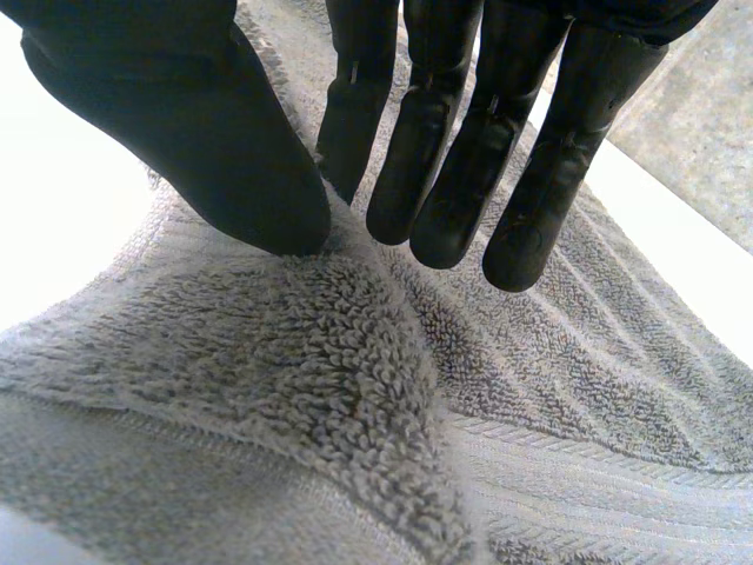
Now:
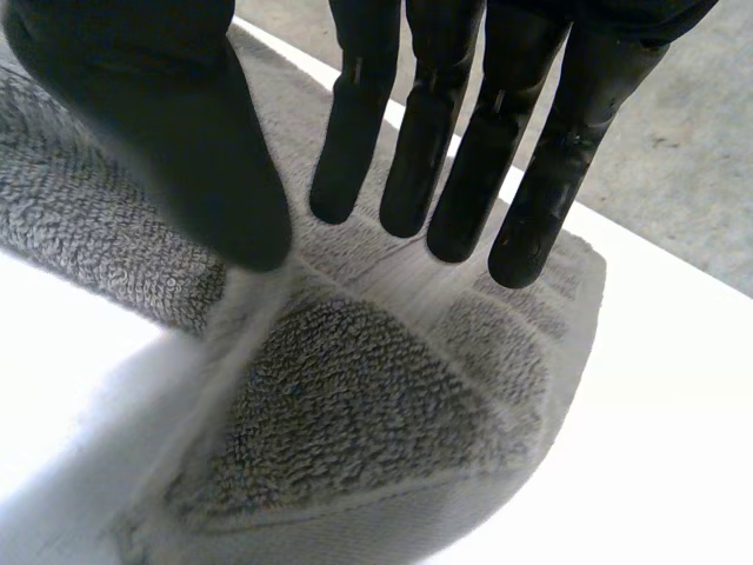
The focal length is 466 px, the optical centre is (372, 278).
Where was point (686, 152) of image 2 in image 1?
out of view
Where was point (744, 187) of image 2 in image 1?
out of view
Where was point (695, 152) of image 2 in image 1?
out of view
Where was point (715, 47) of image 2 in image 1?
out of view
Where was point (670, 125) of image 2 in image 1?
out of view
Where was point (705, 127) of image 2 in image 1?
out of view
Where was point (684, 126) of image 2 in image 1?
out of view
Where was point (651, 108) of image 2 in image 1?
out of view
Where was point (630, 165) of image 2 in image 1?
out of view
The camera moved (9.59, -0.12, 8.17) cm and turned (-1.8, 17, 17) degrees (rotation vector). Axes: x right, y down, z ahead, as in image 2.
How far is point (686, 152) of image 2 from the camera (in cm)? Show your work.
Same point in image 1: out of view, so can't triangulate
Estimated depth ≈ 55.2 cm
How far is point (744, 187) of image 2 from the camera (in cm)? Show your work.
Same point in image 1: out of view, so can't triangulate
Estimated depth ≈ 54.2 cm
